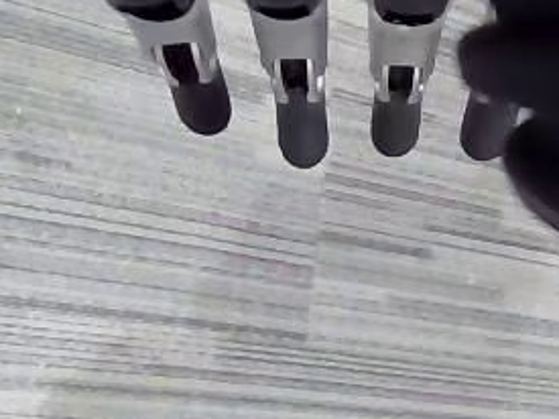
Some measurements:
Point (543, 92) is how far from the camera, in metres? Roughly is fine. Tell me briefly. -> Approximately 0.07 m.
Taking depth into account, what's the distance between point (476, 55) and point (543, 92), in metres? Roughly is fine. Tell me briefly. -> Looks like 0.01 m.
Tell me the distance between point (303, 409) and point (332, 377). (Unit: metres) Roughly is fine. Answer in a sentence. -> I'd say 0.04 m.
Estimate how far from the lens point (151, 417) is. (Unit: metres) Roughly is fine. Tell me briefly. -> Roughly 0.57 m from the viewpoint.
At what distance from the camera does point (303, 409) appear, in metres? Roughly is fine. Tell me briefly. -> 0.60 m from the camera.
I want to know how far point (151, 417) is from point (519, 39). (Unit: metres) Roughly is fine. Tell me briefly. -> Approximately 0.56 m.
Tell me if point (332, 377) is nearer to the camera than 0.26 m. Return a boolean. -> false
